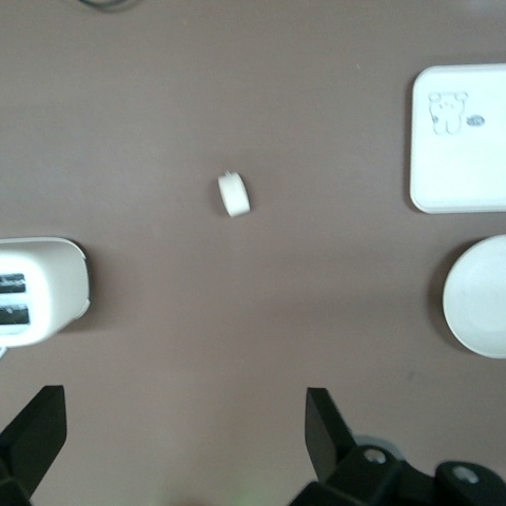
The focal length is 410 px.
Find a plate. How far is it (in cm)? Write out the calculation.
Position in the image: (494, 287)
Endpoints: (493, 237), (493, 357)
Size in pixels = 357 − 237 = 120 px
True size ≈ 19.8 cm
Distance from the camera = focal length × true size / size in pixels = 410 × 19.8 / 120 = 67.7 cm
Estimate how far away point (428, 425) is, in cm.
70.1
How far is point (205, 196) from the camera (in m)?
0.660
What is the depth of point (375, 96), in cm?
63.5
